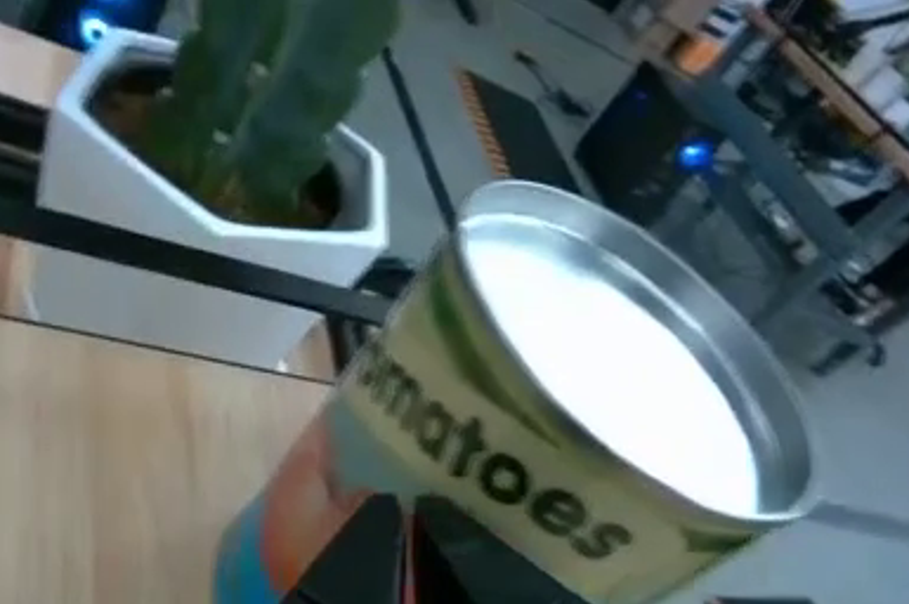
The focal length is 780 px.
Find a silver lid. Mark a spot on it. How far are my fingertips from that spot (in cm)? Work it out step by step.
Where the fingertips would meet: at (425, 542), depth ≈ 10.9 cm
Silver lid: at (655, 373), depth ≈ 13.4 cm
Ahead = object depth - fingertip depth = 13.4 - 10.9 = 2.5 cm
Right of the fingertips ≈ 4.3 cm
Down from the fingertips ≈ -2.5 cm
Distance = sqrt(ahead^2 + right^2 + down^2) = sqrt(2.5^2 + 4.3^2 + (-2.5)^2) = 5.6 cm
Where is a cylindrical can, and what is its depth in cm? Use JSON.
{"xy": [567, 395], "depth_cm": 11.7}
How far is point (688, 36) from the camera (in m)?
4.403
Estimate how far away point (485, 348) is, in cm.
11.1
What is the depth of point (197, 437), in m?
0.192
